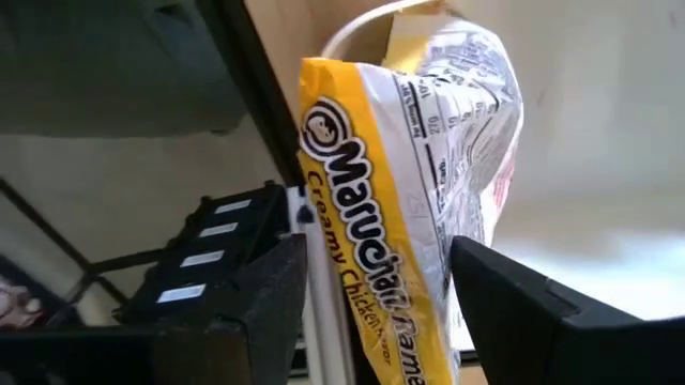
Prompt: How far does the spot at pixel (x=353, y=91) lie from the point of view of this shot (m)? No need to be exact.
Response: 0.07 meters

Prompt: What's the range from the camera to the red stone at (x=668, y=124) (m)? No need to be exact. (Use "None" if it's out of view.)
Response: None

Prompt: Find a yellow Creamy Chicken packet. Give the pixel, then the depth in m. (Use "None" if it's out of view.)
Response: (x=407, y=203), 0.09 meters

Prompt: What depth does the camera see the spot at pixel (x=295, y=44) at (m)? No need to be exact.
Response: 0.16 meters

